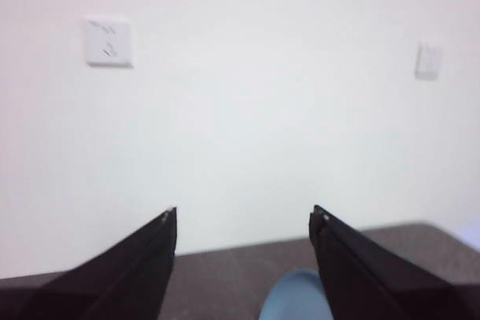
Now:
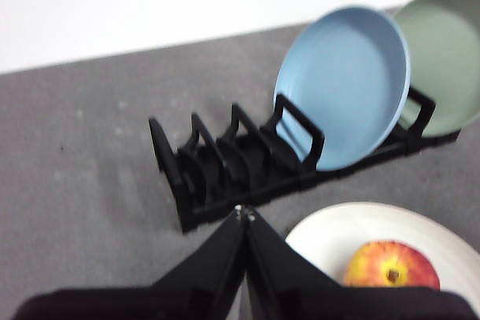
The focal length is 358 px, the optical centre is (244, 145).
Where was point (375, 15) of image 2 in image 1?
hidden
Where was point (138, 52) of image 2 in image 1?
hidden
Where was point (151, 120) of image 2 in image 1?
out of view
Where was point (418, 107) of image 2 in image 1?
out of view
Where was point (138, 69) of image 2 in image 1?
hidden
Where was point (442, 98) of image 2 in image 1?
out of view
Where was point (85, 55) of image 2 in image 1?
hidden
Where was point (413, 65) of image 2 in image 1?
hidden
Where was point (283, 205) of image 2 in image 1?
out of view
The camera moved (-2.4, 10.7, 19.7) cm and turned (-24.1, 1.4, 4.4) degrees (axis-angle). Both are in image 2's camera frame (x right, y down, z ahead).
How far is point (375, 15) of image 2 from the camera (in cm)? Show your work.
In image 1: hidden, so can't triangulate
Depth ≈ 39.9 cm
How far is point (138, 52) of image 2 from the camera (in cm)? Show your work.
In image 1: hidden, so can't triangulate
Depth ≈ 73.6 cm
